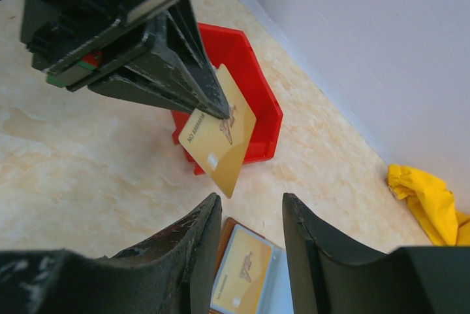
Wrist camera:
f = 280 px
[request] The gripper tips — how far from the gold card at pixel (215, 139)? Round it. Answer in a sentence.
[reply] I'd put it at 0.05 metres.
